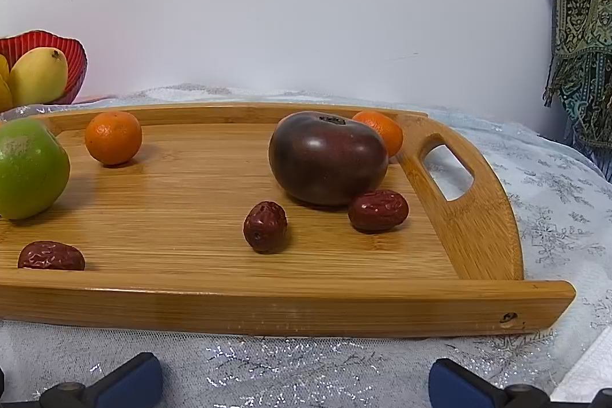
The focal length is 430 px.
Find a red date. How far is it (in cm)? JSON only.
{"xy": [376, 210], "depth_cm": 20.8}
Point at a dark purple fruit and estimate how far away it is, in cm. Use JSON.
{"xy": [325, 158], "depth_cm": 21.1}
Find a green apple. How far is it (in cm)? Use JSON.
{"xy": [22, 166], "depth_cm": 18.9}
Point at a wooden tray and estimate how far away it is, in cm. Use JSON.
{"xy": [156, 226], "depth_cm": 21.7}
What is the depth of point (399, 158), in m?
0.303
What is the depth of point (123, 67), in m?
0.616
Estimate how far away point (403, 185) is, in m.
0.268
